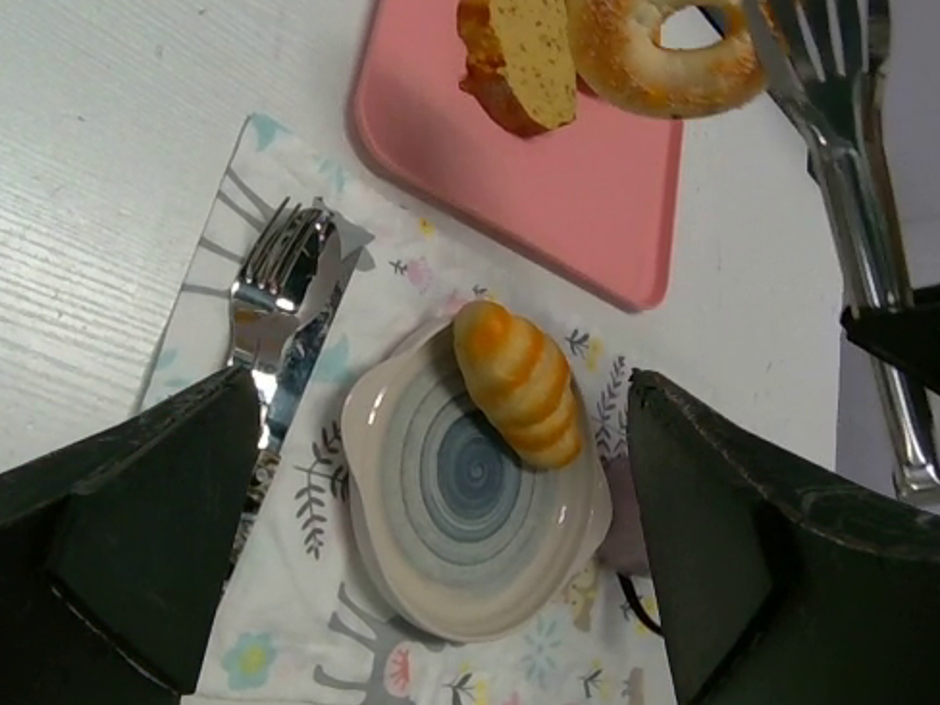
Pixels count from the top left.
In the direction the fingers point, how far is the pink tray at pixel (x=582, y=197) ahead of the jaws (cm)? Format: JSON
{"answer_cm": 33.1}
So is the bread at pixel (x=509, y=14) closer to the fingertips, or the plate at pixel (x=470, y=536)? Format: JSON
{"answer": "plate"}
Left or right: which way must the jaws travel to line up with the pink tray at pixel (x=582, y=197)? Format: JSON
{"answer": "right"}
